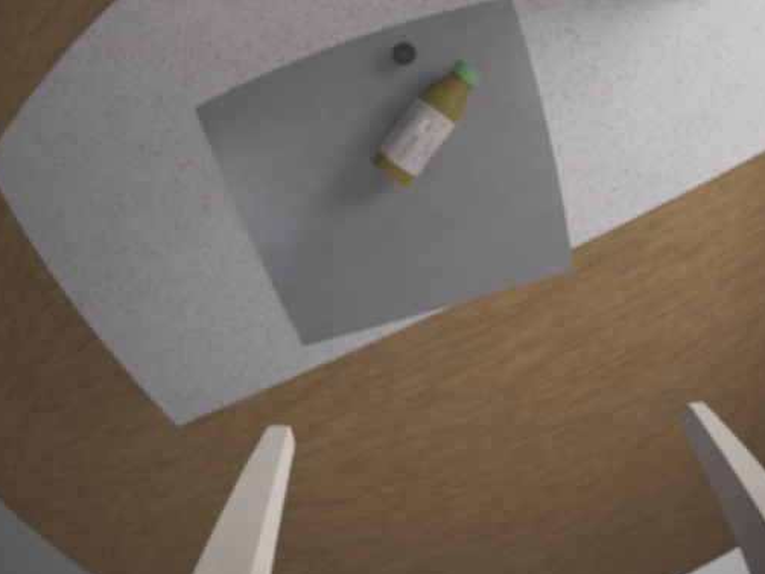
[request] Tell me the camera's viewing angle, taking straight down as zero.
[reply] about 27°
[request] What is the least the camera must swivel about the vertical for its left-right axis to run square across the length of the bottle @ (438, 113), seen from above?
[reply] about 32°
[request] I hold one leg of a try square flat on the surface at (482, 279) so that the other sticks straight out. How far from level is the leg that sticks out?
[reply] about 90°
